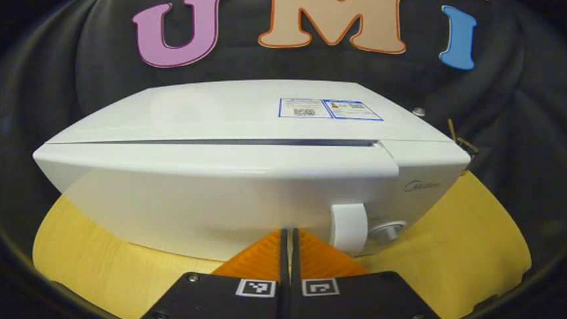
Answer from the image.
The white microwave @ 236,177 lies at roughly 4.1 inches from the camera.
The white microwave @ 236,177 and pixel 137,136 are 3.7 inches apart.
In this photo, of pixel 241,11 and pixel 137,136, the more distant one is pixel 241,11.
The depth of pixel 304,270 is 3.5 inches.
